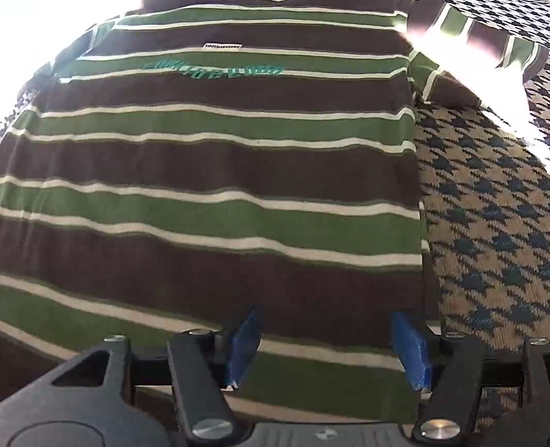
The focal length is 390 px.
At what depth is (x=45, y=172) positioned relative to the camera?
27.8 cm

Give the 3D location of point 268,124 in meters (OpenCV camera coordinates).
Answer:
(-0.005, -0.070, 0.269)

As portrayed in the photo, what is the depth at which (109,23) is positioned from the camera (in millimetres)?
390

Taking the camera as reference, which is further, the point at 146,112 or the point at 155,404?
the point at 146,112

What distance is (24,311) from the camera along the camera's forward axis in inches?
7.94

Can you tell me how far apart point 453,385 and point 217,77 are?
30.5cm

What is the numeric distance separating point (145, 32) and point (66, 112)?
130 millimetres

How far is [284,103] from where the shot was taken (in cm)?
28.3

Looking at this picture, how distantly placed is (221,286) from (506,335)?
0.148m

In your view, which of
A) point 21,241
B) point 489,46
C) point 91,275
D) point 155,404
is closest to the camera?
point 155,404

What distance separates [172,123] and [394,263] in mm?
196

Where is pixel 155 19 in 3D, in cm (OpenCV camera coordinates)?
(-14.4, -23.1, 38.6)

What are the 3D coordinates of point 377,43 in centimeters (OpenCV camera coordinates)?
(8.9, -16.3, 31.4)

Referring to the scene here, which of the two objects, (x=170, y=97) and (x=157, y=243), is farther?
(x=170, y=97)

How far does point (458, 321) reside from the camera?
0.560 ft

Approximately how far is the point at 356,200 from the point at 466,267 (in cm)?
7.2

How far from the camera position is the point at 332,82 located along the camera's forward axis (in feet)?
0.951

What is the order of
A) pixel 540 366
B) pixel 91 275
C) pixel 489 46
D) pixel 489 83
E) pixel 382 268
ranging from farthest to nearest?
pixel 489 46
pixel 489 83
pixel 91 275
pixel 382 268
pixel 540 366

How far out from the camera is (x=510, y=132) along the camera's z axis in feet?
0.810

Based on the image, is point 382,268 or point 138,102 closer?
point 382,268

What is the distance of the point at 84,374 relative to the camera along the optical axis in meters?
0.076

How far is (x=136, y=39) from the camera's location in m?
0.372

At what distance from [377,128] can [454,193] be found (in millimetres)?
67
